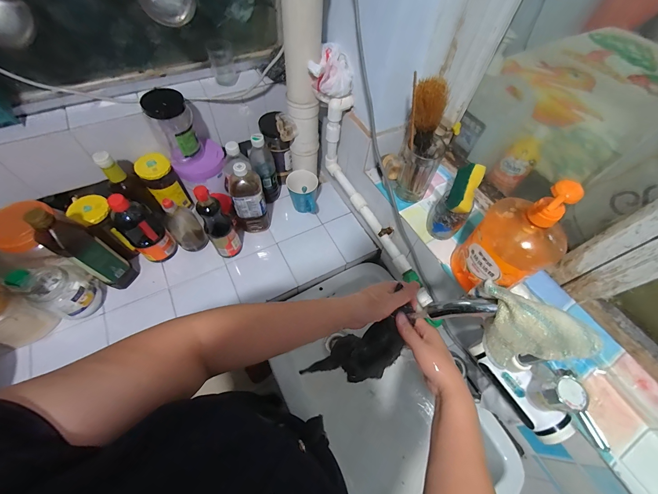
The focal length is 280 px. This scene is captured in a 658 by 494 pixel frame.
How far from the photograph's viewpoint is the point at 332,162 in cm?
78.4

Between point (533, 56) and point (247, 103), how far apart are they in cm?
83.8

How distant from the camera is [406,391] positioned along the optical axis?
0.803 metres

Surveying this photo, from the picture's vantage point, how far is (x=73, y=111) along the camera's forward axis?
62.4 cm

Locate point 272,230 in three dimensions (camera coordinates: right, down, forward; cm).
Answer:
(-16.9, -4.8, 83.1)

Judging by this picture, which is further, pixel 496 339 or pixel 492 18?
pixel 492 18

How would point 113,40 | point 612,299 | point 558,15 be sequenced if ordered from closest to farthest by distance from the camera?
point 612,299 → point 113,40 → point 558,15

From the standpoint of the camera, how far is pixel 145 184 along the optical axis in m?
0.707

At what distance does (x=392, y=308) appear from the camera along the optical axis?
40.5 cm

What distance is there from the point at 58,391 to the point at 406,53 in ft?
2.159

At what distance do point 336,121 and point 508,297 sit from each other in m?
0.545

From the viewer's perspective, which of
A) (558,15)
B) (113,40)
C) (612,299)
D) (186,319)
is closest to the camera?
(186,319)

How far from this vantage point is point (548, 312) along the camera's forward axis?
0.298 m

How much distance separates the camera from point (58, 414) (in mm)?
189

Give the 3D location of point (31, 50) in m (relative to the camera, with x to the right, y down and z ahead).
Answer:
(-0.551, -0.364, 0.517)

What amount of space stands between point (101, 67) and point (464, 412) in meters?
0.949

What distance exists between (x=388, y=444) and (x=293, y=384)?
1.020ft

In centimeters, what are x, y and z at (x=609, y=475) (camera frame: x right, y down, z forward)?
(43.9, 35.8, 43.6)

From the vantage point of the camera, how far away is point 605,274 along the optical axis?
464 millimetres

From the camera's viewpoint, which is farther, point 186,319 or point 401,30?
point 401,30

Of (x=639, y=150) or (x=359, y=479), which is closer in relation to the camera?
(x=639, y=150)

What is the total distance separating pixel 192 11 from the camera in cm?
53.7

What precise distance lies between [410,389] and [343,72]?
83.8 cm
